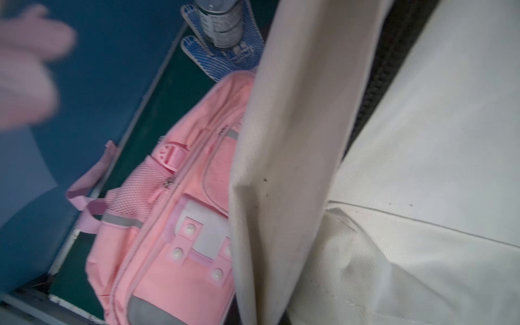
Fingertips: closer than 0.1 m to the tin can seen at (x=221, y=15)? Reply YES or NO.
NO
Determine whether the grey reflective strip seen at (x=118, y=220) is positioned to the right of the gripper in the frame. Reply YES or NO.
NO
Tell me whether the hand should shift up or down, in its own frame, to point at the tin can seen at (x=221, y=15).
To aim directly at the tin can seen at (x=221, y=15), the end effector must shift, in its own frame, up.
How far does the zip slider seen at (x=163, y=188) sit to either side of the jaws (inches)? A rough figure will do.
Seen from the wrist camera, the zip slider seen at (x=163, y=188) is offset from the fingertips by 5 in left.
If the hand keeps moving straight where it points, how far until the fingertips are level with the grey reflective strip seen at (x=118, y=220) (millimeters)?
Looking down the gripper's axis, the fingertips are behind the grey reflective strip seen at (x=118, y=220) by 116 mm.
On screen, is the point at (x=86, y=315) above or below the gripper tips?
The point at (x=86, y=315) appears below the gripper tips in the frame.
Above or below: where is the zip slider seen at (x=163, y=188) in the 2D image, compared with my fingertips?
In the 2D image, the zip slider seen at (x=163, y=188) is above the fingertips.
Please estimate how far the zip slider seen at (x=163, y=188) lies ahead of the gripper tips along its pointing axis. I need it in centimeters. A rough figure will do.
Along the tool axis, the zip slider seen at (x=163, y=188) sits beyond the tool tip by 14 cm.
